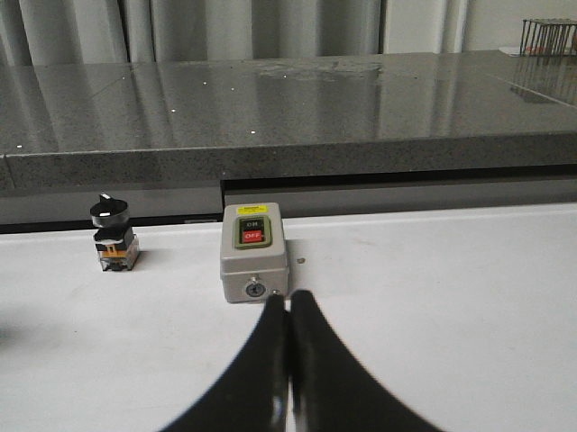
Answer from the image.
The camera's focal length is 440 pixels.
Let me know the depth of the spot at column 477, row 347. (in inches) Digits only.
13.6

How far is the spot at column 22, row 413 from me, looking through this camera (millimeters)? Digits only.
300

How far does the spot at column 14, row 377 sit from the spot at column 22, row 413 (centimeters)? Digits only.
3.8

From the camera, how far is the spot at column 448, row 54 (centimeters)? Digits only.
104.4

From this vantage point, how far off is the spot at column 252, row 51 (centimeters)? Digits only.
105.8

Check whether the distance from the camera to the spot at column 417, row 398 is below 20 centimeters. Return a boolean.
false

